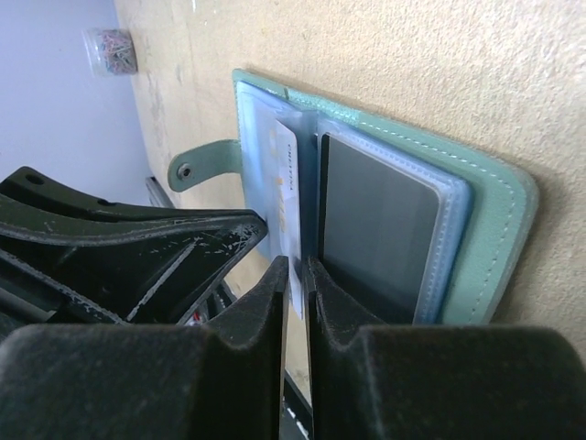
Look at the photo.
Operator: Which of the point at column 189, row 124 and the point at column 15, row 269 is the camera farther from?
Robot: The point at column 189, row 124
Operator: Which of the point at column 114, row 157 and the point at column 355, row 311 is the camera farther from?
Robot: The point at column 114, row 157
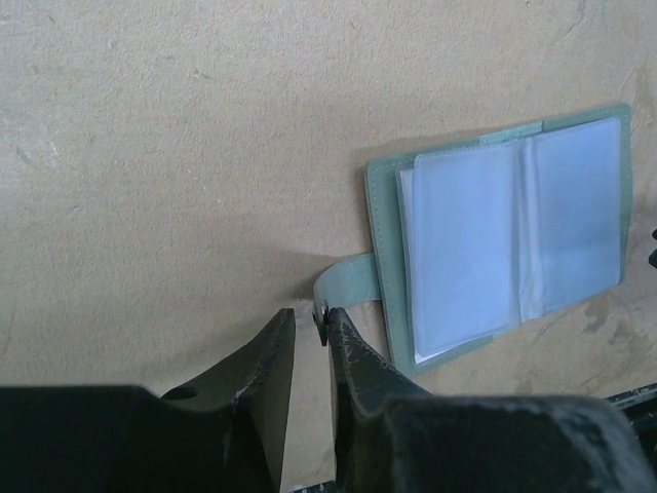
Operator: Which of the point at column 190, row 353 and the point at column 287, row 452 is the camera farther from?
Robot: The point at column 287, row 452
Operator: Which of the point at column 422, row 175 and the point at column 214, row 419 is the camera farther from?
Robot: The point at column 422, row 175
